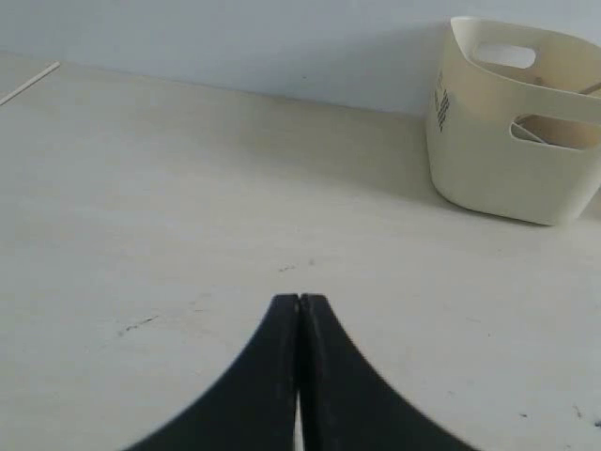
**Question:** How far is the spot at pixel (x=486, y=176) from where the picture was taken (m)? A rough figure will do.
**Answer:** Estimated at 0.45 meters.

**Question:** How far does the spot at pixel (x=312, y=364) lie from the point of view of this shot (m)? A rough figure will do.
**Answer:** I'd say 0.09 meters.

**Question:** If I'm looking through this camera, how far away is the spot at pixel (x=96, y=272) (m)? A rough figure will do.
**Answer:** About 0.36 meters.

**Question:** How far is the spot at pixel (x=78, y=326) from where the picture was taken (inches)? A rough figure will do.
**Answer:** I'd say 12 inches.

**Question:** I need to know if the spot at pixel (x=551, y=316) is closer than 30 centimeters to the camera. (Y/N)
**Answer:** N

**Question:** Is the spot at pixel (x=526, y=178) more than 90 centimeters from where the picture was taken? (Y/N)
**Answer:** N

